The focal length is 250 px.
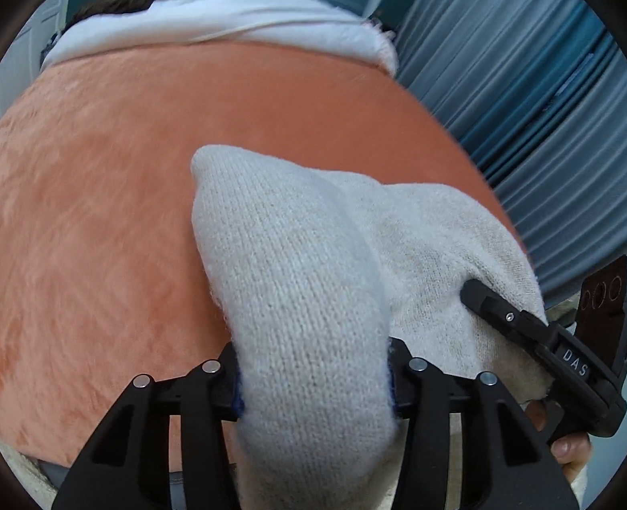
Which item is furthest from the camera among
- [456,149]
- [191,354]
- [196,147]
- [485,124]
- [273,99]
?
[485,124]

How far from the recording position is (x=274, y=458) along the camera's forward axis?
66mm

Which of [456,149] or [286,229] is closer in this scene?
[286,229]

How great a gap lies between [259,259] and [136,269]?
20.1cm

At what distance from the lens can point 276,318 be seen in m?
0.083

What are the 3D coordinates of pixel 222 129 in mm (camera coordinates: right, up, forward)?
(-152, 209, 352)

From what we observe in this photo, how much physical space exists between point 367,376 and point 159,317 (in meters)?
0.207

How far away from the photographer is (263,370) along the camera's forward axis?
7.6 centimetres

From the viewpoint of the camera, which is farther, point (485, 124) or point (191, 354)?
point (485, 124)

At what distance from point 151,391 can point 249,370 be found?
37 millimetres

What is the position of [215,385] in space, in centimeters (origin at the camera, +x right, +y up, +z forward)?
(-3.4, -4.5, 7.1)

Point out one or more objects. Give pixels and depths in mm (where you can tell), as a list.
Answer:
- orange blanket [94,217]
- white duvet [218,21]
- cream knitted garment [298,282]: 88 mm

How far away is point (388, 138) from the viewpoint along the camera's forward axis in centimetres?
56.3

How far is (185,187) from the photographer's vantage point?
278 millimetres

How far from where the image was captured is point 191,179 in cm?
28.8

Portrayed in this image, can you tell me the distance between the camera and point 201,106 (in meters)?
0.364

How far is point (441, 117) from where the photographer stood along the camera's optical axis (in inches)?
53.08

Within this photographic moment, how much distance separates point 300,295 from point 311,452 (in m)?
0.058
